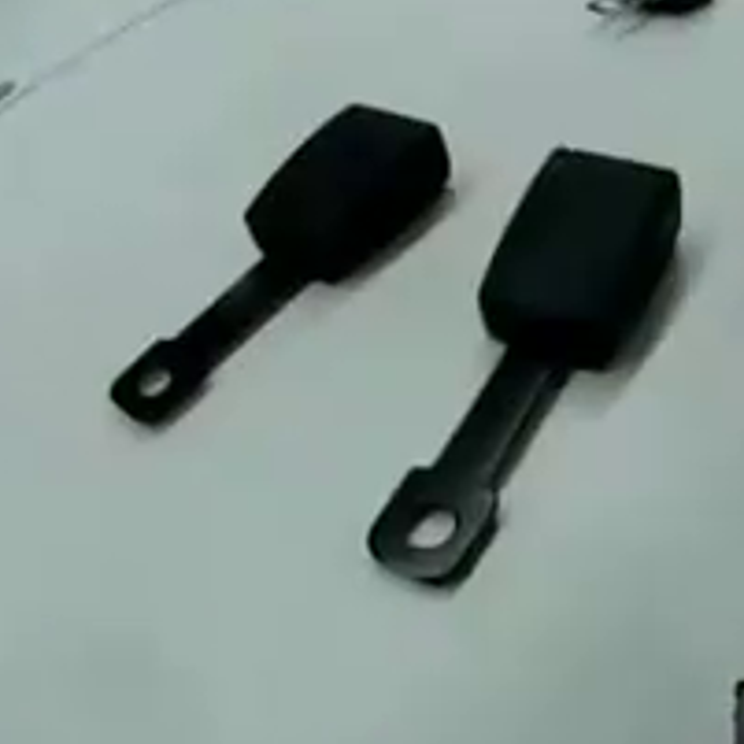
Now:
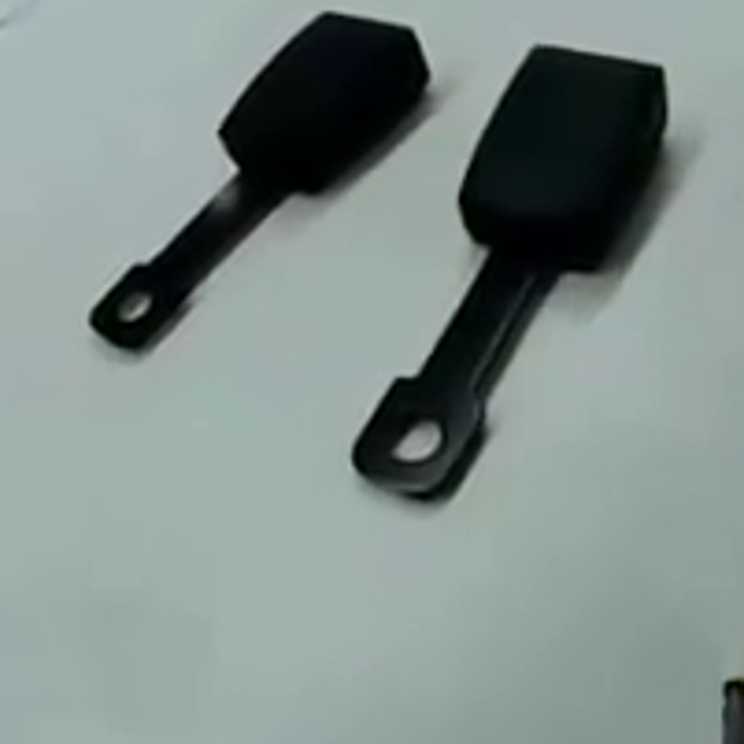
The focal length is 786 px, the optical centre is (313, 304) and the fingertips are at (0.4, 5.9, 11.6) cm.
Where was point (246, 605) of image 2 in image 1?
[255, 679]
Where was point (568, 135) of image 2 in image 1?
[586, 238]
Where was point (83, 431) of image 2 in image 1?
[93, 498]
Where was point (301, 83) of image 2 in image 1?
[327, 174]
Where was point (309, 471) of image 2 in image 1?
[322, 554]
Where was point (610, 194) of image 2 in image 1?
[623, 296]
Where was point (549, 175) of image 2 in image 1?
[566, 277]
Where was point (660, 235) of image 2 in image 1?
[671, 335]
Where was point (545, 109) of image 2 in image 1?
[565, 212]
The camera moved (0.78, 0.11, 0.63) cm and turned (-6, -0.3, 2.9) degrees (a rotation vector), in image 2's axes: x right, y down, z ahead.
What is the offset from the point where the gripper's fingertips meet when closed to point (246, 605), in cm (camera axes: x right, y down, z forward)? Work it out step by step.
Match in image 1: (255, 679)
Lens distortion: large, but it has little effect on this depth
Without the rotation = (255, 679) rotated by (6, 0.3, -2.9) degrees = (278, 585)
Disparity in x = 278 - 246 = 32 px
Pixels from centre = 278 - 313 = -35 px
Depth = (focal length * move right - pixels from centre * move ahead) / disparity = (786 * 0.78 - (-35) * 0.63) / 32 = (613.08 - (-22.05)) / 32 = 635.13 / 32 = 19.8 cm
Right of the camera ≈ -1.8 cm
Down from the camera ≈ 8.0 cm
Offset = (right, down, depth) - fingertips = (-1.8, 8.0, 19.8) - (0.4, 5.9, 11.6) = (-2.2, 2.1, 8.2) cm
Is that point where the fingertips would close? no
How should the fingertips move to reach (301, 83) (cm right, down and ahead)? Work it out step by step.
Match in image 1: (327, 174)
Lens distortion: small
Without the rotation = (327, 174) rotated by (6, 0.3, -2.9) degrees = (323, 87)
Disparity in x = 323 - 301 = 22 px
Pixels from centre = 323 - 313 = 10 px
Depth = (focal length * move right - pixels from centre * move ahead) / disparity = (786 * 0.78 - 10 * 0.63) / 22 = (613.08 - 6.3) / 22 = 606.78 / 22 = 27.6 cm
Right of the camera ≈ -0.4 cm
Down from the camera ≈ -8.0 cm
Offset = (right, down, depth) - fingertips = (-0.4, -8.0, 27.6) - (0.4, 5.9, 11.6) = (-0.8, -13.9, 16.0) cm
Is that point where the fingertips would close? no
